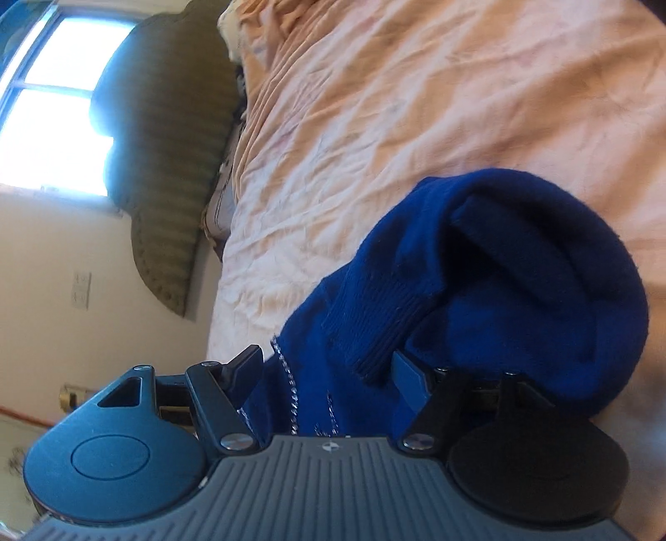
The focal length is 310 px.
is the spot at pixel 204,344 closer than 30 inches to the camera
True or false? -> false
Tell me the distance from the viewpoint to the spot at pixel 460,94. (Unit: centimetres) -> 14.6 centimetres from the camera.
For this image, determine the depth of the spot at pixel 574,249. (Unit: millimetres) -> I'd estimate 71 millimetres.
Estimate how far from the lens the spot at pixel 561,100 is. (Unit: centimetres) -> Roughly 9.2 centimetres.
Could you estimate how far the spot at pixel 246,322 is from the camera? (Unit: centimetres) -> 39.9 centimetres from the camera.
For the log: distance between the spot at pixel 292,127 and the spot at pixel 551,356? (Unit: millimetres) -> Around 401 millimetres.
